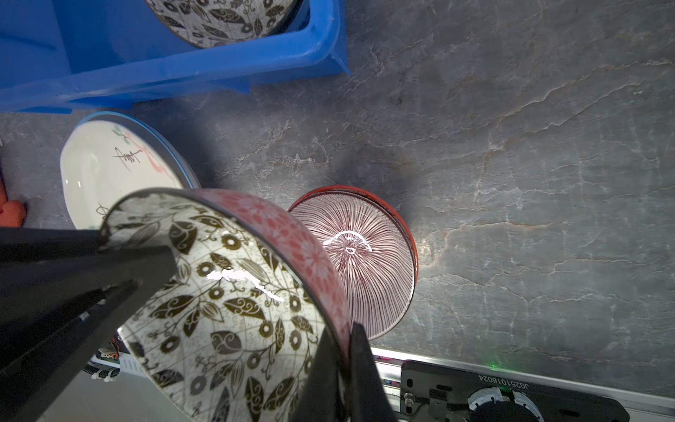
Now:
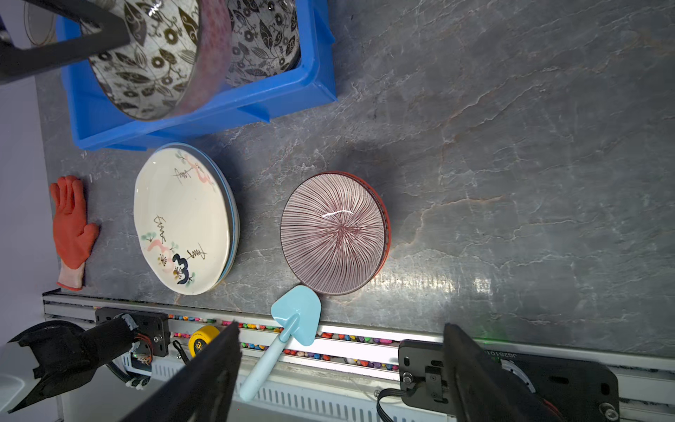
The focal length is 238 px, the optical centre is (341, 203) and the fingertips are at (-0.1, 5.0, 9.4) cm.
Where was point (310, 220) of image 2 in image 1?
[313, 236]
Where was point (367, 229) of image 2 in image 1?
[381, 254]
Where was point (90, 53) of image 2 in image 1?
out of view
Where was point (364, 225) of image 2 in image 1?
[377, 248]
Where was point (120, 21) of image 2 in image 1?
out of view
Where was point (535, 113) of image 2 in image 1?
[619, 123]
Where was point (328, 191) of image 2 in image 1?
[337, 211]
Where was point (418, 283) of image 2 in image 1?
[432, 309]
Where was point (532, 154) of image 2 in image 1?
[601, 177]
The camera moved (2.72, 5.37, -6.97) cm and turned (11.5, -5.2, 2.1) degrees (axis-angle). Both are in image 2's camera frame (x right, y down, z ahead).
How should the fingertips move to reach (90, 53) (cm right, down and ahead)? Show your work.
In image 1: out of view, so can't triangulate
Depth by eye: about 16.4 cm
Right of the camera: about -17.4 cm
Down from the camera: about -9.7 cm
From the fingertips = (right, down, depth) - fingertips = (-17.4, -9.7, 16.4) - (-0.1, 5.0, 9.4) = (-17.3, -14.7, 7.0) cm
Between the fingers? no
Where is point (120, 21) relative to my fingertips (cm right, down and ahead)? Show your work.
In image 1: out of view, so can't triangulate
Depth by eye: about 17.6 cm
Right of the camera: about -16.4 cm
Down from the camera: about -12.6 cm
From the fingertips = (right, down, depth) - fingertips = (-16.4, -12.6, 17.6) - (-0.1, 5.0, 9.4) = (-16.3, -17.6, 8.2) cm
Between the fingers? no
